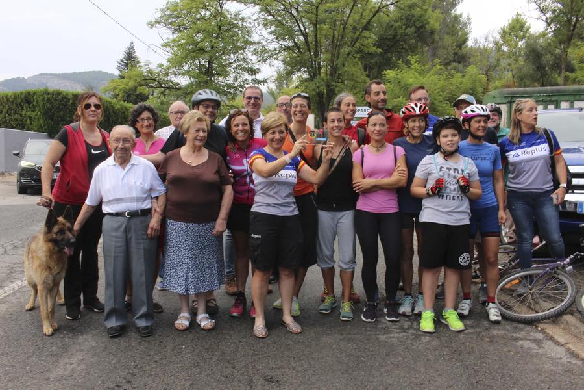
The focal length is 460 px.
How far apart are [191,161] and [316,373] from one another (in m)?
2.23

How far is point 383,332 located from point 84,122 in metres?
3.71

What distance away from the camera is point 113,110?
27.6m

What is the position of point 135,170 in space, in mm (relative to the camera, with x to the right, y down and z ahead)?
(-1490, -231, 4328)

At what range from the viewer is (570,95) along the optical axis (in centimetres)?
1393

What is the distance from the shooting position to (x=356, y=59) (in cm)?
2866

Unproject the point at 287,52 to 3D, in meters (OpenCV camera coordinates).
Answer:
(-0.30, -8.71, 27.86)

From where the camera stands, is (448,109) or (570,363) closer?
(570,363)

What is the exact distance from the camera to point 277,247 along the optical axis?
14.3ft

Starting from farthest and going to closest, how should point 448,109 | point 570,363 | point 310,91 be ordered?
point 310,91 > point 448,109 > point 570,363

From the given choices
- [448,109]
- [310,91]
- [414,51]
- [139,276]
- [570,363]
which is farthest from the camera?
[414,51]

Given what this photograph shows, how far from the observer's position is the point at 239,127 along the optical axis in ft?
15.2

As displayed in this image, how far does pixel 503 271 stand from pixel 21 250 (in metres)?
7.40

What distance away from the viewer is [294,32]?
2709 centimetres

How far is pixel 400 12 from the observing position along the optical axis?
100 ft

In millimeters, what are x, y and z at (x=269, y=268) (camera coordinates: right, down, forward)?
(-212, 698, 4316)

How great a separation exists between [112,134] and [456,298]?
388 centimetres

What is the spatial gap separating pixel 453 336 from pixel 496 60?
138 feet

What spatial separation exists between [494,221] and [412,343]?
153cm

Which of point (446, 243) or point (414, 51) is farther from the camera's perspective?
point (414, 51)

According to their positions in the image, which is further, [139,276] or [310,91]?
[310,91]

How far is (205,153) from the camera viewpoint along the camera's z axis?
445 cm

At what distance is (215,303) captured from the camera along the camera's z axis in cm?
500
